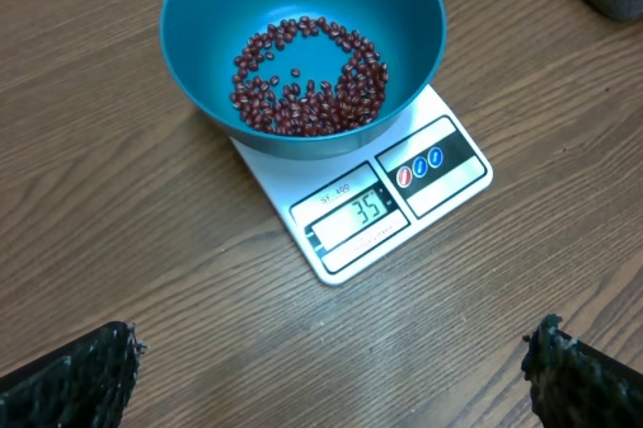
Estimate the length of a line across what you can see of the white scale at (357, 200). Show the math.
Physical size ≈ 15.1 cm
Edge pixels: (281, 216), (450, 110)
Size in the image = √((450 - 281)² + (216 - 110)²) = 199 px
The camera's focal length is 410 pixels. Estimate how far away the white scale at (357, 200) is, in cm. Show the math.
Depth = focal length × physical size / size in the image = 410 × 15.1 / 199 = 31.1 cm
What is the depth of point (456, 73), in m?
0.355
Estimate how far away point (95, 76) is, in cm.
34.5
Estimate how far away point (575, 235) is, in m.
0.309
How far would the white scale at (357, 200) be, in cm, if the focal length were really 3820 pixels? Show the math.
Depth = focal length × physical size / size in the image = 3820 × 15.1 / 199 = 289.9 cm
